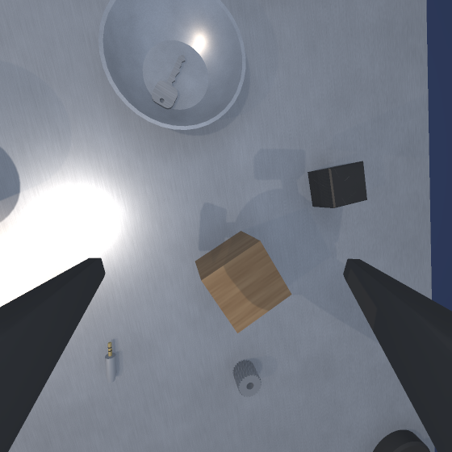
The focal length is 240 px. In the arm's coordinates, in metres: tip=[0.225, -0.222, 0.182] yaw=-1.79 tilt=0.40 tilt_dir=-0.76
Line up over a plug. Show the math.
Plug: pixel (110, 364)
Spot straight below the gripper: (192, 222)
Error right in the picture: about -0.082 m
Error up in the picture: about -0.137 m
Picture right, in the arm's axes = (cos(yaw), sin(yaw)) = (cos(-1.79), sin(-1.79)) = (-0.217, -0.976)
Picture up, in the arm's axes = (-sin(yaw), cos(yaw)) = (0.976, -0.217)
Move = error right * picture right + error up * picture up = -0.082 * (-0.217, -0.976) + (-0.137) * (0.976, -0.217) = (-0.116, 0.110) m
Target = tip + move = (0.225, -0.222) + (-0.116, 0.110) = (0.109, -0.112) m
Length of the move = sqrt((-0.116)^2 + 0.110^2) = 0.160 m
Lined up to begin with (within 0.02 m)? 0.160 >= 0.02, so no
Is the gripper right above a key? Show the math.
Key: pixel (167, 88)
Spot straight below the gripper: (192, 222)
Error right in the picture: about -0.021 m
Error up in the picture: about 0.122 m
Picture right, in the arm's axes = (cos(yaw), sin(yaw)) = (cos(-1.79), sin(-1.79)) = (-0.217, -0.976)
Picture up, in the arm's axes = (-sin(yaw), cos(yaw)) = (0.976, -0.217)
Move = error right * picture right + error up * picture up = -0.021 * (-0.217, -0.976) + 0.122 * (0.976, -0.217) = (0.124, -0.006) m
Target = tip + move = (0.225, -0.222) + (0.124, -0.006) = (0.349, -0.228) m
Length of the move = sqrt(0.124^2 + (-0.006)^2) = 0.124 m
Lined up (within 0.02 m)? 0.124 >= 0.02, so no
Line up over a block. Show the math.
Block: pixel (242, 279)
Spot straight below the gripper: (192, 222)
Error right in the picture: about 0.036 m
Error up in the picture: about -0.043 m
Picture right, in the arm's axes = (cos(yaw), sin(yaw)) = (cos(-1.79), sin(-1.79)) = (-0.217, -0.976)
Picture up, in the arm's axes = (-sin(yaw), cos(yaw)) = (0.976, -0.217)
Move = error right * picture right + error up * picture up = 0.036 * (-0.217, -0.976) + (-0.043) * (0.976, -0.217) = (-0.050, -0.026) m
Target = tip + move = (0.225, -0.222) + (-0.050, -0.026) = (0.175, -0.248) m
Length of the move = sqrt((-0.050)^2 + (-0.026)^2) = 0.056 m
Lined up to begin with (within 0.02 m)? 0.056 >= 0.02, so no
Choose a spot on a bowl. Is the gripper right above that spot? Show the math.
Bowl: pixel (156, 48)
Spot straight below the gripper: (192, 222)
Error right in the picture: about -0.030 m
Error up in the picture: about 0.157 m
Picture right, in the arm's axes = (cos(yaw), sin(yaw)) = (cos(-1.79), sin(-1.79)) = (-0.217, -0.976)
Picture up, in the arm's axes = (-sin(yaw), cos(yaw)) = (0.976, -0.217)
Move = error right * picture right + error up * picture up = -0.030 * (-0.217, -0.976) + 0.157 * (0.976, -0.217) = (0.160, -0.005) m
Target = tip + move = (0.225, -0.222) + (0.160, -0.005) = (0.385, -0.227) m
Length of the move = sqrt(0.160^2 + (-0.005)^2) = 0.160 m
Lined up (within 0.02 m)? 0.160 >= 0.02, so no
